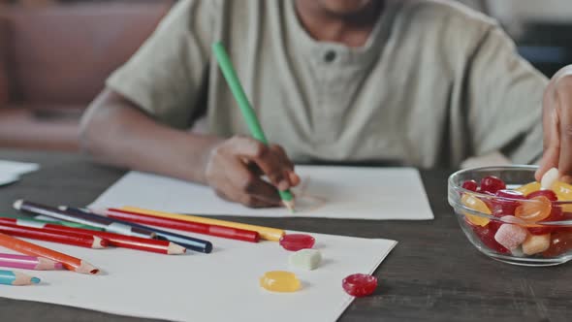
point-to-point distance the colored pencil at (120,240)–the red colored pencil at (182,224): 56 millimetres
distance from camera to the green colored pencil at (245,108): 937 millimetres
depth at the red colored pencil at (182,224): 808 millimetres
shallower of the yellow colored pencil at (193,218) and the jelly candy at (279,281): The jelly candy
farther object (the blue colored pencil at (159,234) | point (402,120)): Point (402,120)
